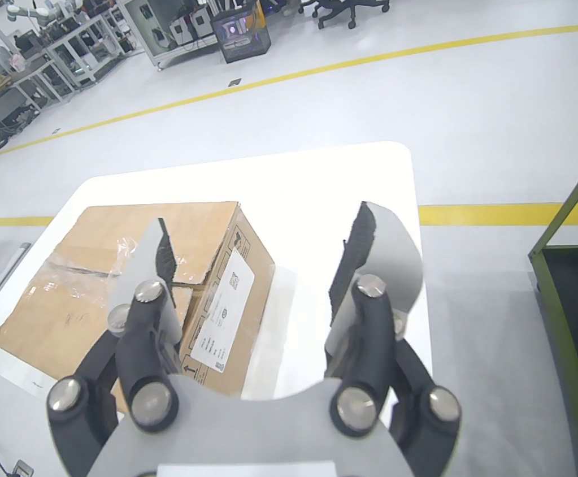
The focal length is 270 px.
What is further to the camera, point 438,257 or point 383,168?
point 438,257

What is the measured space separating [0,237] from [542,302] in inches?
136.33

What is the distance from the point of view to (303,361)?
0.376 metres

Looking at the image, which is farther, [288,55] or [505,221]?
[288,55]

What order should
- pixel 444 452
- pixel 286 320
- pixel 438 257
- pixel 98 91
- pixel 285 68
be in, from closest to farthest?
pixel 444 452, pixel 286 320, pixel 438 257, pixel 285 68, pixel 98 91

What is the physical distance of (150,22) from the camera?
2.865 meters

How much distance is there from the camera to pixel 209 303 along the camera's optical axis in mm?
296

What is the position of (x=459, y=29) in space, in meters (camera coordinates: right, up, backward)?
(1.308, 1.587, -1.990)

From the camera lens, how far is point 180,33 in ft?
9.475

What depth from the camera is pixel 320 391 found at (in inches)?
2.49

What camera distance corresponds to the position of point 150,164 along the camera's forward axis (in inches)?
78.15

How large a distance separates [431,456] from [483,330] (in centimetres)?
102.8

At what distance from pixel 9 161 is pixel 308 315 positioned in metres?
4.640

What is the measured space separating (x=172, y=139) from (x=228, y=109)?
53.6 centimetres

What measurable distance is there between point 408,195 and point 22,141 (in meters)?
5.143

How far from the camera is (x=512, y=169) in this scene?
47.02 inches

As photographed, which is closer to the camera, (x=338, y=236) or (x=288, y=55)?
(x=338, y=236)

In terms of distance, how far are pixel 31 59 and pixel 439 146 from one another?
5721 mm

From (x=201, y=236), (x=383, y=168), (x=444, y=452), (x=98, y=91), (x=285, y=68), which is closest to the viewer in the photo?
(x=444, y=452)

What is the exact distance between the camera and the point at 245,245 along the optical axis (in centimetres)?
36.3

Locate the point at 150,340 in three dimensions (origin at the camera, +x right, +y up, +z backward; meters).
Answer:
(-0.038, -0.028, -0.072)

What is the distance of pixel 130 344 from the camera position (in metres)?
0.070

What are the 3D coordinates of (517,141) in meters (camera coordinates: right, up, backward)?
(1.067, 0.448, -1.276)
